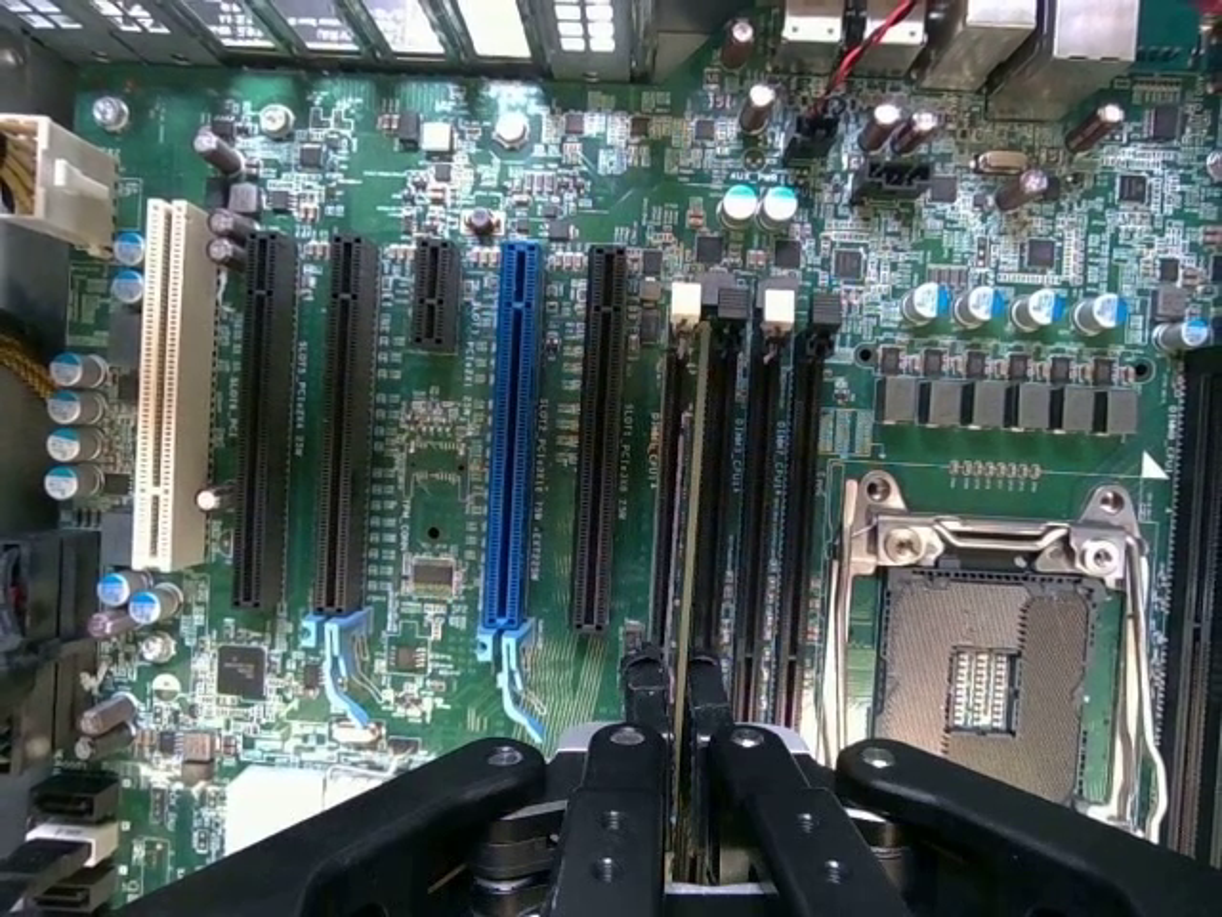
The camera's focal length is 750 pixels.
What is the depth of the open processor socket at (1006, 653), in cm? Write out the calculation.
True size ≈ 7.7 cm
Edge pixels: (826, 643), (1148, 662)
Size in pixels = √((1148 - 826)² + (662 - 643)²) = 323 px
Distance = focal length × true size / size in pixels = 750 × 7.7 / 323 = 17.9 cm
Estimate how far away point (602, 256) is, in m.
0.174
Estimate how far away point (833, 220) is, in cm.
18.1
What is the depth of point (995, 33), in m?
0.154
